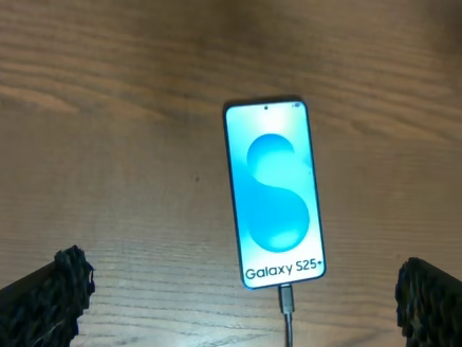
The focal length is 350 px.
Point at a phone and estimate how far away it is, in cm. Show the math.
Position in the image: (273, 176)
Endpoints: (263, 100), (285, 283)
Span in pixels = √((285 - 263)² + (283 - 100)²) = 184 px
Physical span ≈ 15.9 cm
Depth = focal length × physical span / span in pixels = 350 × 15.9 / 184 = 30.2 cm
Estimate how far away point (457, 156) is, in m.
0.34
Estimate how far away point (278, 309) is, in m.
0.30
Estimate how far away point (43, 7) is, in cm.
28.1
